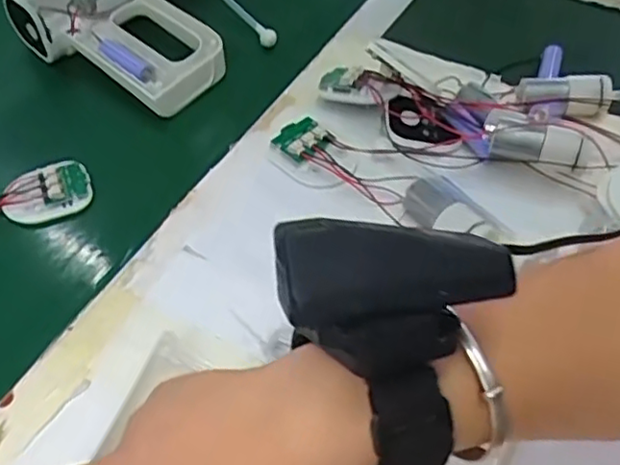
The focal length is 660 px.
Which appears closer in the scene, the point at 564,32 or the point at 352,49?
the point at 352,49

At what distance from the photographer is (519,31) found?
651mm

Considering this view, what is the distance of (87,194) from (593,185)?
1.067ft

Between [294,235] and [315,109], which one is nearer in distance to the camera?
[294,235]

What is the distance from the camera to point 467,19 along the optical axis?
68.2 cm

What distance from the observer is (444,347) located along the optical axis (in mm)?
197

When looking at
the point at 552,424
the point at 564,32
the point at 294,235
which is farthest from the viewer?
the point at 564,32

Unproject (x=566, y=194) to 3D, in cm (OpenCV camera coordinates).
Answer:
(15.7, -2.3, 40.2)

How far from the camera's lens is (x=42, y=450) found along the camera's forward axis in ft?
1.04

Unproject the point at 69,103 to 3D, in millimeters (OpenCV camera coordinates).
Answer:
(-219, -118, 598)

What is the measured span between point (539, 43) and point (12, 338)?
21.36 inches

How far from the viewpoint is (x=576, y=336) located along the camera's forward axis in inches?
9.57

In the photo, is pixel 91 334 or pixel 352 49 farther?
pixel 352 49

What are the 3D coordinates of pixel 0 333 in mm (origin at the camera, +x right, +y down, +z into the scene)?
(-207, 68, 440)

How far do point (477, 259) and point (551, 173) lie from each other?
23.1cm

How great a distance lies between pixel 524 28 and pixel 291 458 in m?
0.56

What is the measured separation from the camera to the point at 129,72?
0.50 metres

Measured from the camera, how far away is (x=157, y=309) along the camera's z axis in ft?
1.19

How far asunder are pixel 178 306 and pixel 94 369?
54 mm

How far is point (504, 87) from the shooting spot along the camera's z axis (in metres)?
0.48

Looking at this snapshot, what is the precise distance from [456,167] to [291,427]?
25.1cm

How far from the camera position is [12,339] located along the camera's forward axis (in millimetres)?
443

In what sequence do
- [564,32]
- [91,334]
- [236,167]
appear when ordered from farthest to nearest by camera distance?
[564,32]
[236,167]
[91,334]
